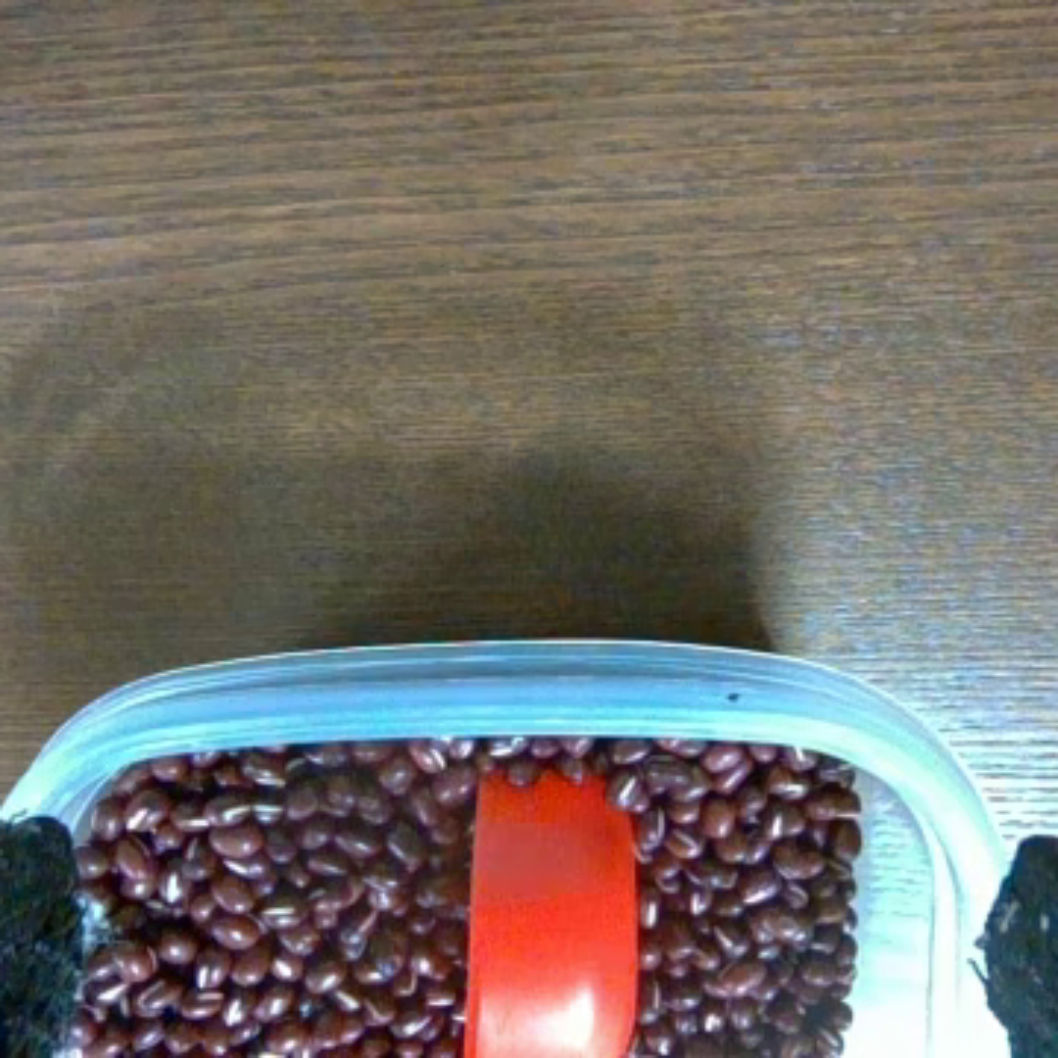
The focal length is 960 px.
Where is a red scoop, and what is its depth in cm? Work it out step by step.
Location: (553, 850)
Endpoints: (471, 916), (636, 916)
Span in pixels = 636 − 471 = 165 px
True span ≈ 2.8 cm
Distance = focal length × true span / span in pixels = 960 × 2.8 / 165 = 16.3 cm
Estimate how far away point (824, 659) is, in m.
0.211
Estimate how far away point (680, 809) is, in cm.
17.2
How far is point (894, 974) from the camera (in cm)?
22.3
